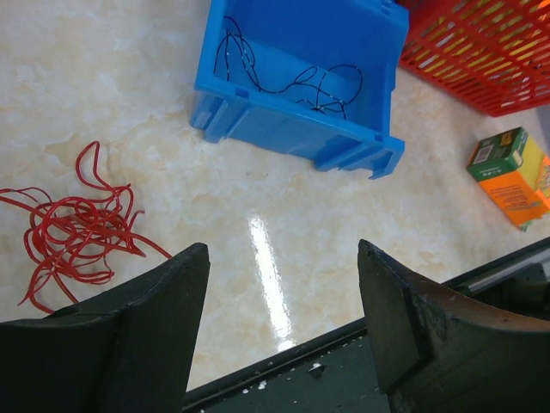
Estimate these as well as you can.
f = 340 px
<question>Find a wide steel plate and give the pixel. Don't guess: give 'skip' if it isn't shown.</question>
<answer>skip</answer>
